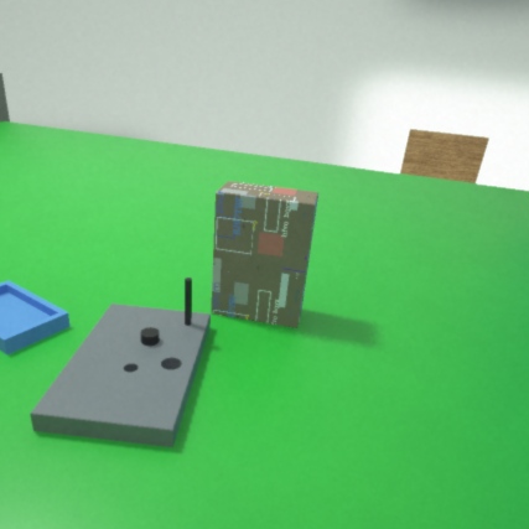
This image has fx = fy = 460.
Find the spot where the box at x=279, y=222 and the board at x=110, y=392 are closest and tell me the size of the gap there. 2.3 cm.
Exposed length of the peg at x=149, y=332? 0.8 cm.
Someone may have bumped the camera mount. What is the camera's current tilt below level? 23 degrees.
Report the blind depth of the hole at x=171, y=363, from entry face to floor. 0.9 cm.
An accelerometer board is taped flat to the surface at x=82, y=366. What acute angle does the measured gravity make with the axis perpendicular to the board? 0 degrees.
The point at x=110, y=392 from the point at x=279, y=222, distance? 17.8 cm.
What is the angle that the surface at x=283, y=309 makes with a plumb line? 0 degrees.
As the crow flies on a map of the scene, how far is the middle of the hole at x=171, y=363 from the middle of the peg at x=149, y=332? 3.3 cm.
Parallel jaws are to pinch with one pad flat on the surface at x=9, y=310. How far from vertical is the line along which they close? 0 degrees.
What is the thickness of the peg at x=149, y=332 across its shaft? 1.4 cm.
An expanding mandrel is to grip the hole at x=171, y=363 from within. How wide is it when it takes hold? 1.5 cm.
